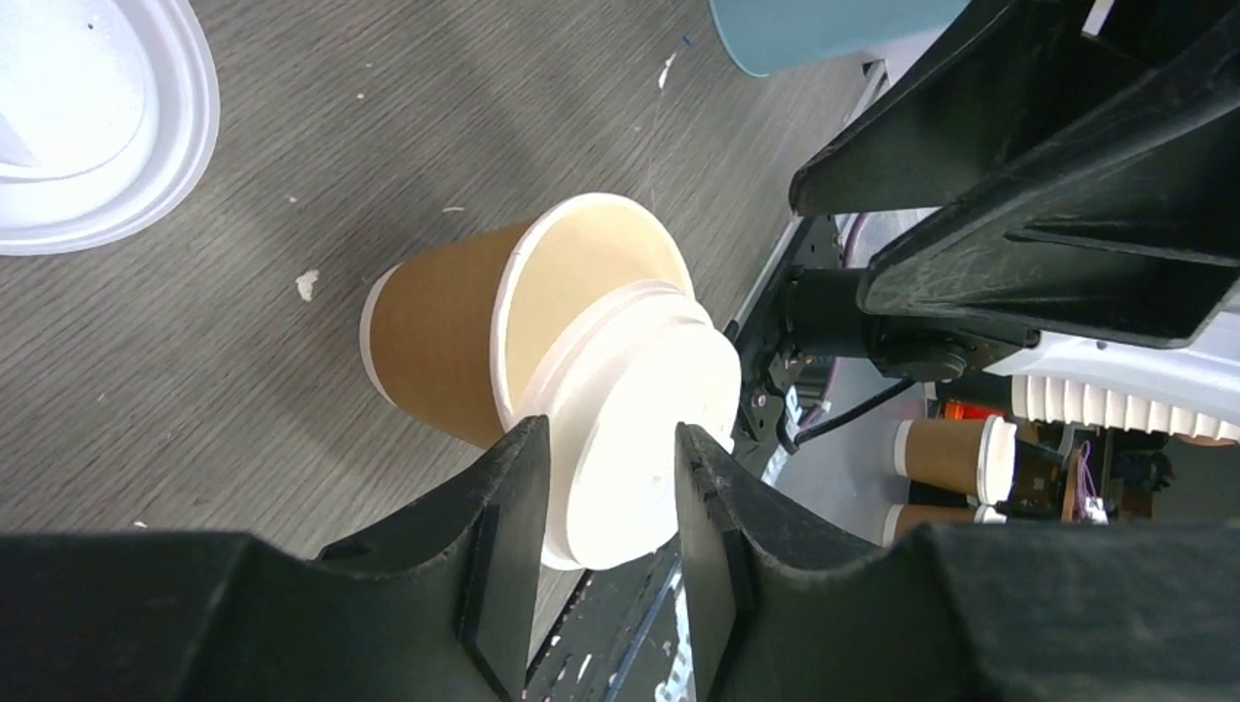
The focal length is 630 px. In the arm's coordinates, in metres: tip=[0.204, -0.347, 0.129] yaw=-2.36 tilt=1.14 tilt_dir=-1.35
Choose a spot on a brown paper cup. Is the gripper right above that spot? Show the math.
Brown paper cup: at (471, 307)
Spot straight below the gripper: (588, 428)
Error right in the image: about -0.009 m
Error up in the image: about 0.031 m
Image right, in the arm's axes = (cos(yaw), sin(yaw)) = (cos(-2.36), sin(-2.36)) = (-0.710, -0.704)
Image up, in the arm's axes = (-sin(yaw), cos(yaw)) = (0.704, -0.710)
Move = error right * image right + error up * image up = -0.009 * (-0.710, -0.704) + 0.031 * (0.704, -0.710) = (0.028, -0.016) m
Goal = tip + move = (0.204, -0.347) + (0.028, -0.016) = (0.232, -0.363) m
Distance to move = sqrt(0.028^2 + (-0.016)^2) = 0.032 m
Lined up (within 0.02 m)? 0.032 >= 0.02, so no
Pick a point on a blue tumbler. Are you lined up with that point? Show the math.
Blue tumbler: at (777, 32)
Spot straight below the gripper: (588, 428)
Error right in the image: about 0.235 m
Error up in the image: about 0.212 m
Image right, in the arm's axes = (cos(yaw), sin(yaw)) = (cos(-2.36), sin(-2.36)) = (-0.710, -0.704)
Image up, in the arm's axes = (-sin(yaw), cos(yaw)) = (0.704, -0.710)
Move = error right * image right + error up * image up = 0.235 * (-0.710, -0.704) + 0.212 * (0.704, -0.710) = (-0.018, -0.316) m
Goal = tip + move = (0.204, -0.347) + (-0.018, -0.316) = (0.186, -0.663) m
Distance to move = sqrt((-0.018)^2 + (-0.316)^2) = 0.317 m
Lined up (within 0.02 m)? 0.317 >= 0.02, so no
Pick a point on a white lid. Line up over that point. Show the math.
White lid: at (110, 94)
Spot straight below the gripper: (588, 428)
Error right in the image: about -0.075 m
Error up in the image: about 0.084 m
Image right, in the arm's axes = (cos(yaw), sin(yaw)) = (cos(-2.36), sin(-2.36)) = (-0.710, -0.704)
Image up, in the arm's axes = (-sin(yaw), cos(yaw)) = (0.704, -0.710)
Move = error right * image right + error up * image up = -0.075 * (-0.710, -0.704) + 0.084 * (0.704, -0.710) = (0.112, -0.007) m
Goal = tip + move = (0.204, -0.347) + (0.112, -0.007) = (0.316, -0.354) m
Distance to move = sqrt(0.112^2 + (-0.007)^2) = 0.112 m
Lined up to begin with (within 0.02 m)? 0.112 >= 0.02, so no
